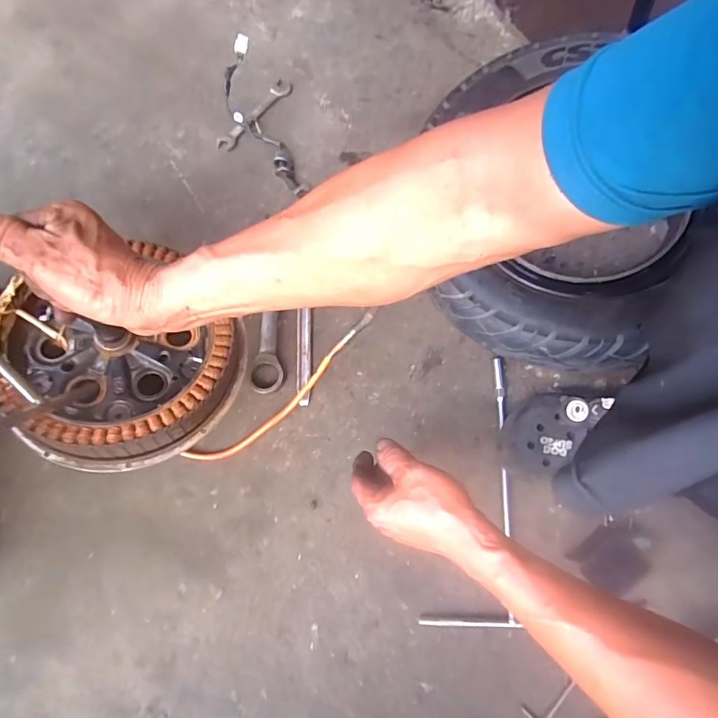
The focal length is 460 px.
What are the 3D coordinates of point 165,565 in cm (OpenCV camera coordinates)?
(-21.0, 22.6, 48.1)

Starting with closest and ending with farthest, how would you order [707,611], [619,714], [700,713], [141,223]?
1. [700,713]
2. [619,714]
3. [707,611]
4. [141,223]

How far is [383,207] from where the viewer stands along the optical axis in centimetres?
26.3

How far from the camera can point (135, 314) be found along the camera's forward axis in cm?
30.5

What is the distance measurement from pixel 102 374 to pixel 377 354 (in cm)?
30.5

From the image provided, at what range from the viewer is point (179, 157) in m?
0.673

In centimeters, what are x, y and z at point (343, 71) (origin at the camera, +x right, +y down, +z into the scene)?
(-2.2, -40.3, 70.4)

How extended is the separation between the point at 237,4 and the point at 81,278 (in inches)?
27.17

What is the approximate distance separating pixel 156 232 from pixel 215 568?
43.8cm

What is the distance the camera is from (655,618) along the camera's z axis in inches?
10.60

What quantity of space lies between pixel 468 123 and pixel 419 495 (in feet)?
0.801

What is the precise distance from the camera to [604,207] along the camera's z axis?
0.213 metres

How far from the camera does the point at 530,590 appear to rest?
0.951 ft

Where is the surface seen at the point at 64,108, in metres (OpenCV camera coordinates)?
(-0.430, -0.360, 0.713)

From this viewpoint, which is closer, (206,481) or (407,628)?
(407,628)

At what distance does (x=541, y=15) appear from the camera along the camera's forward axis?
0.688m

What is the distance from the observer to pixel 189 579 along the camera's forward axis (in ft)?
1.562

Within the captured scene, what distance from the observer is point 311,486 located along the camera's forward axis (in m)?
0.518

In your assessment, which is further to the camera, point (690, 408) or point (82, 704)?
point (82, 704)

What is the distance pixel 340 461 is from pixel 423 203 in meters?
0.342

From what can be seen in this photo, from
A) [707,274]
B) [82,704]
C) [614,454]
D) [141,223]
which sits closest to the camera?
[707,274]

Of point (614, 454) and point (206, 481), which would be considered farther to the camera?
point (206, 481)

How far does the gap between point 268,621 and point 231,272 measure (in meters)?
0.373
